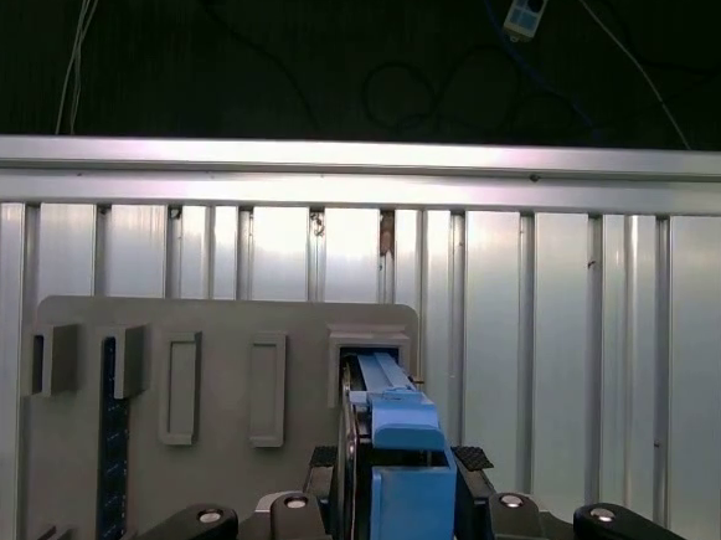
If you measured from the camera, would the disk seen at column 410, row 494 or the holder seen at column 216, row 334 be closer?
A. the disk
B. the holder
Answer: A
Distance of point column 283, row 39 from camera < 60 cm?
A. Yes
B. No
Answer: B
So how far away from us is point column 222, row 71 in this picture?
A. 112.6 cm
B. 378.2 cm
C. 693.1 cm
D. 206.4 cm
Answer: A
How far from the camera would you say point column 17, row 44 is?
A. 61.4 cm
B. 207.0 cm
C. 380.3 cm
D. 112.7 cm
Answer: D
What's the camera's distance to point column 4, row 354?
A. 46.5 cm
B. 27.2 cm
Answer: B
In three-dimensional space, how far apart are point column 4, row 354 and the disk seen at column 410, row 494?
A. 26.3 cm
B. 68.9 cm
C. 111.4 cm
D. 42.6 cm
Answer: A
